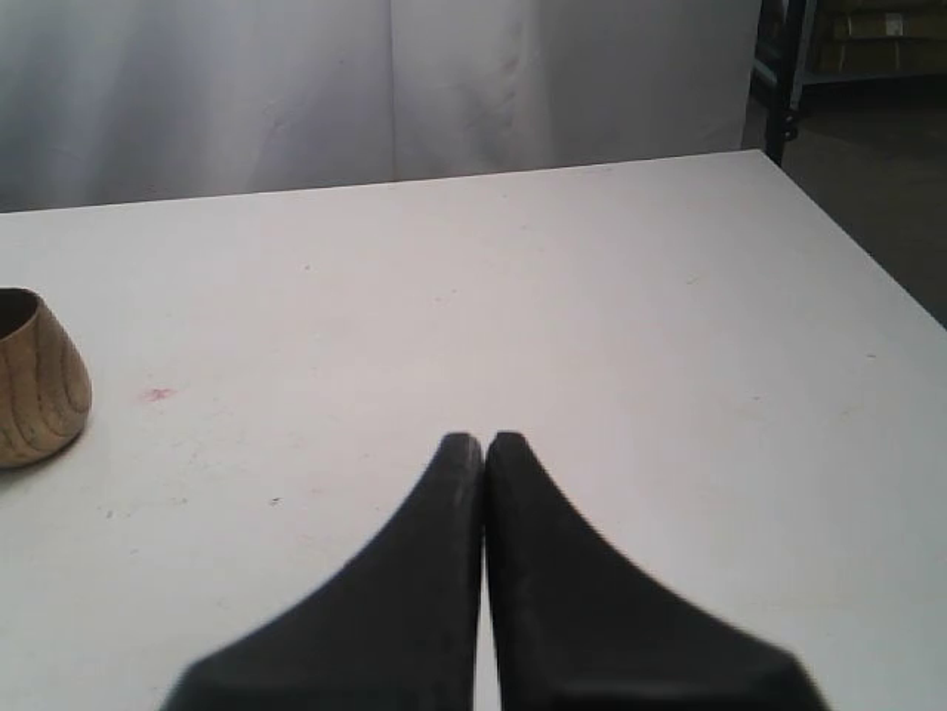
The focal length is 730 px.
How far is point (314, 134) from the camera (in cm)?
86.8
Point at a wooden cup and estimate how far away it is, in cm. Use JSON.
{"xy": [45, 378], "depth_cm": 38.8}
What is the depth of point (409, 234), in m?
0.60
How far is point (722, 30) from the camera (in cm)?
88.8
